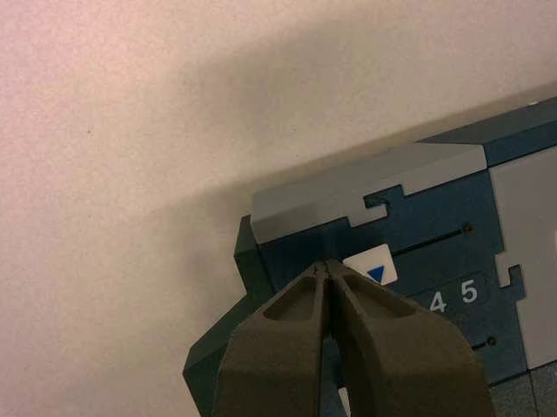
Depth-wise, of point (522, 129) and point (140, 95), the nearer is point (522, 129).
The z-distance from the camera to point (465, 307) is 15.9 cm.
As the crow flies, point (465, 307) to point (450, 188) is 5.4 cm.
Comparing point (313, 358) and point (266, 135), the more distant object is point (266, 135).
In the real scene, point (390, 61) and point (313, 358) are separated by 20.0 cm, point to point.
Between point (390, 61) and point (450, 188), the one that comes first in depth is point (450, 188).
